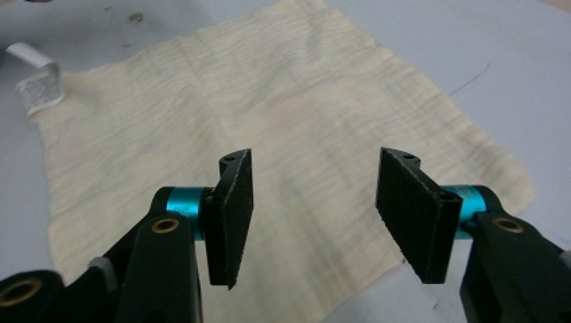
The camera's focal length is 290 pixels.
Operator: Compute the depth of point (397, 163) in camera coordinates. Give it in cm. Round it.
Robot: 9 centimetres
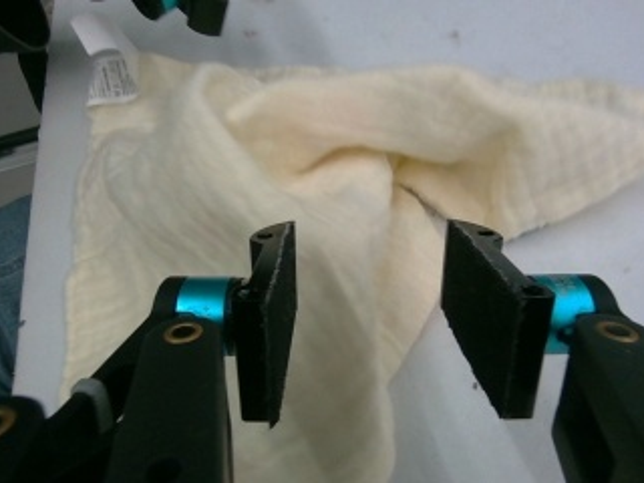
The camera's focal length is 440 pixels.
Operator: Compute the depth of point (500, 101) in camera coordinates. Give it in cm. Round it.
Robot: 17 centimetres
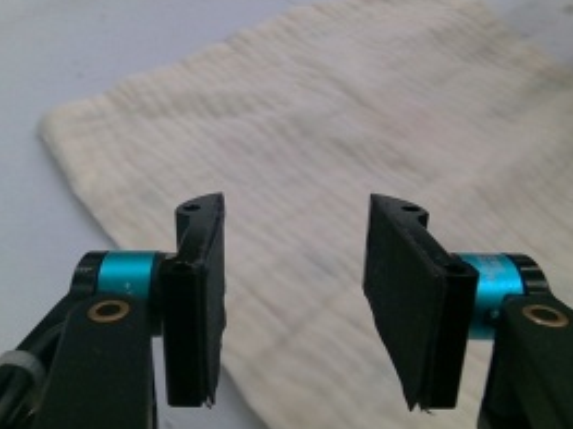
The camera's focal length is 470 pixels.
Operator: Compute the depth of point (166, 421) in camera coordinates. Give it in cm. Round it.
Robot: 15 centimetres
